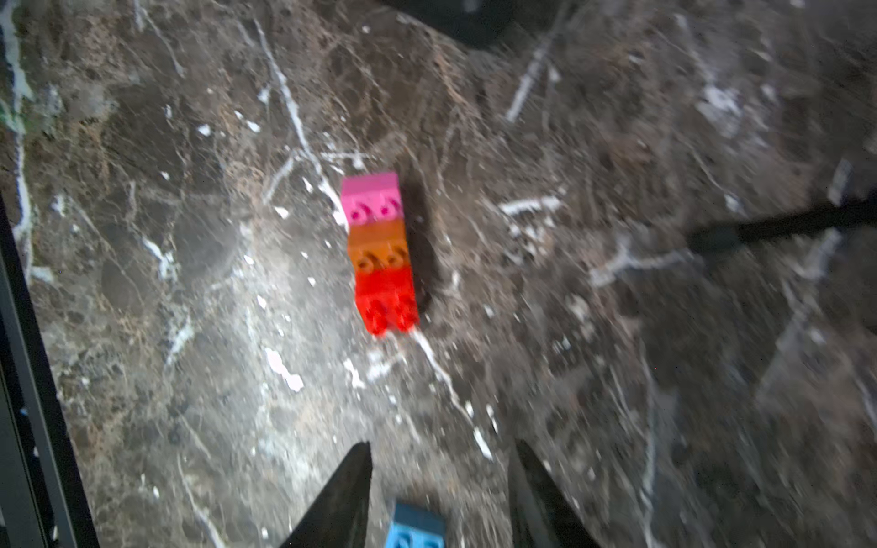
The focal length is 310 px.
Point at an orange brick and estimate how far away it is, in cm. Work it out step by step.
Location: (376, 240)
Endpoints: (347, 251), (406, 242)
Apparent span = √((406 − 347)² + (251 − 242)²) = 60 px
Physical span ≈ 3.1 cm
Distance = focal length × physical span / apparent span = 310 × 3.1 / 60 = 16.0 cm
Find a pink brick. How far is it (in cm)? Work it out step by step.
Location: (370, 192)
Endpoints: (341, 202), (400, 194)
Apparent span = √((400 − 341)² + (202 − 194)²) = 60 px
Physical span ≈ 3.1 cm
Distance = focal length × physical span / apparent span = 310 × 3.1 / 60 = 16.0 cm
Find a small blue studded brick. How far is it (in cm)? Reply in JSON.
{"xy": [415, 528], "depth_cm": 18.1}
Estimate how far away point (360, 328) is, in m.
0.197
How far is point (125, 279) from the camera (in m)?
0.194
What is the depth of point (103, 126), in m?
0.195
